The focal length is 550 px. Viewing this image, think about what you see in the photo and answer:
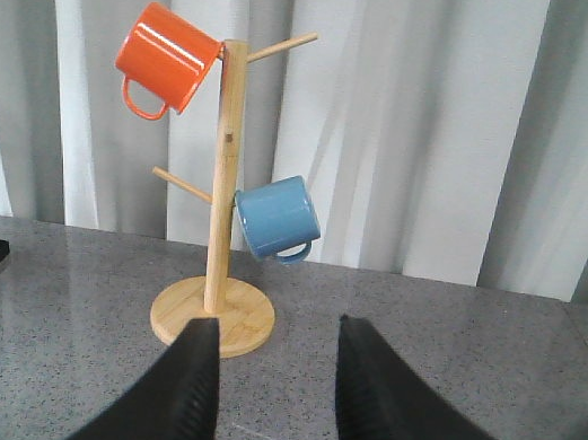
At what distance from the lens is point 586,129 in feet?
2.04

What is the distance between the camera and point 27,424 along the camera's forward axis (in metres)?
0.45

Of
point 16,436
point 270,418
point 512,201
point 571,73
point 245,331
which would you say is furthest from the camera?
point 512,201

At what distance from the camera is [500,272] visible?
0.74m

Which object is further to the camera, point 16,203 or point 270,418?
point 16,203

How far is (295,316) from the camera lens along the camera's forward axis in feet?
2.05

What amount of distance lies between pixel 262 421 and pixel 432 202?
0.34 m

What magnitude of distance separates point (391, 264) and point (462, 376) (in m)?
0.21

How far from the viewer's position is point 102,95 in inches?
25.95

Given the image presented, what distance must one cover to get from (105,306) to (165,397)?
55.2cm

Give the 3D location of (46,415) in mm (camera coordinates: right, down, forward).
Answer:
(-205, 162, 457)

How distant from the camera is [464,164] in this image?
0.66 meters

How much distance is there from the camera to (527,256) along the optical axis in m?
0.71

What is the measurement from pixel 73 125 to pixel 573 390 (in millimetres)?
631

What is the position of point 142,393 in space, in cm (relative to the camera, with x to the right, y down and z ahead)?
(-2.2, 2.6, 8.1)

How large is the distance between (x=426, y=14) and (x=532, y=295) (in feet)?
1.25

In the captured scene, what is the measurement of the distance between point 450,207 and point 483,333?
153mm

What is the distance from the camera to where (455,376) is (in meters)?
0.57

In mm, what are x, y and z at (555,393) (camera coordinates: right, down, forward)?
(262, 173, 568)

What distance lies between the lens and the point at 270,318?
598 mm

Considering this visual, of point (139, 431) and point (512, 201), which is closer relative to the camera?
point (139, 431)

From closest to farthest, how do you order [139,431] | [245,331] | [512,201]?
[139,431]
[245,331]
[512,201]

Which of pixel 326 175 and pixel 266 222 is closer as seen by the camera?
pixel 266 222
